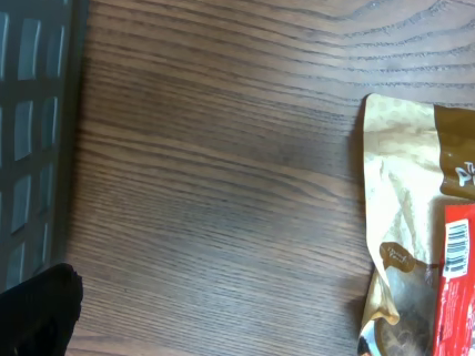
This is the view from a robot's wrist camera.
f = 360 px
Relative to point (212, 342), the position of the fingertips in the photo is higher.
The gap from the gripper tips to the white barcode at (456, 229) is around 5.9 inches.
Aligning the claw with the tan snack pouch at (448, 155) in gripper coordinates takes 4.1 inches to the right and 0.8 inches down.
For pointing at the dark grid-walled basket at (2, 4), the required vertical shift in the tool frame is up.
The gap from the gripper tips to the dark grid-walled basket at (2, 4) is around 5.7 inches.
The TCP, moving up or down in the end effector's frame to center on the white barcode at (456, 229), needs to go 2.1 inches down.
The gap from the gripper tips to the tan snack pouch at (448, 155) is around 6.4 inches.
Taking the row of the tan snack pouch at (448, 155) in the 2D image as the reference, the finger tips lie below it.
